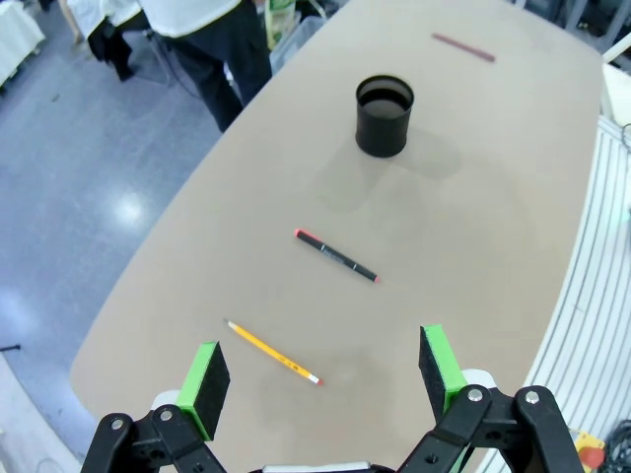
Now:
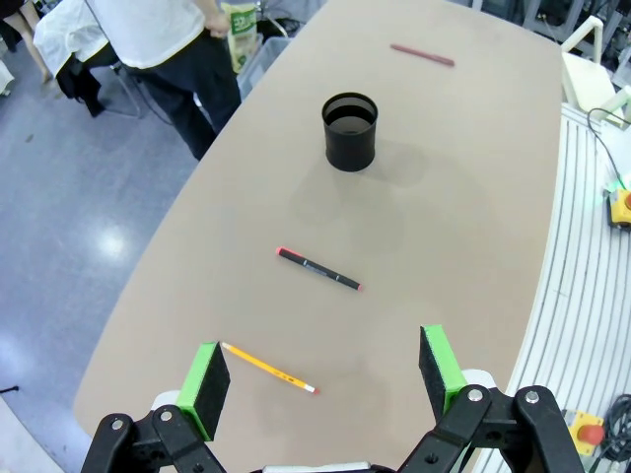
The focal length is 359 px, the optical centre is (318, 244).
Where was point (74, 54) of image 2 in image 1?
[107, 18]
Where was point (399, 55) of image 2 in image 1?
[440, 45]
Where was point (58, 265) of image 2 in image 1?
[73, 227]
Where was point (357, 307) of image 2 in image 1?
[371, 299]
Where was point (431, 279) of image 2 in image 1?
[451, 278]
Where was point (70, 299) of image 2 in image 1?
[81, 261]
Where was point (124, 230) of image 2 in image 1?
[142, 197]
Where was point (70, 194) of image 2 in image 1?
[91, 157]
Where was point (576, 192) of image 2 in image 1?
[604, 206]
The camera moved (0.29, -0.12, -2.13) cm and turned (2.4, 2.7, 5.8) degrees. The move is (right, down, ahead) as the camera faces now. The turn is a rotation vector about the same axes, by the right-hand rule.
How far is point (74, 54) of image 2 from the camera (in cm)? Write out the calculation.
Same point in image 1: (107, 18)
Lens distortion: too large to triangulate
Depth ~ 160.4 cm
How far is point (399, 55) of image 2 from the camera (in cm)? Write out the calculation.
Same point in image 1: (440, 45)
Lens distortion: too large to triangulate
Depth ~ 66.8 cm
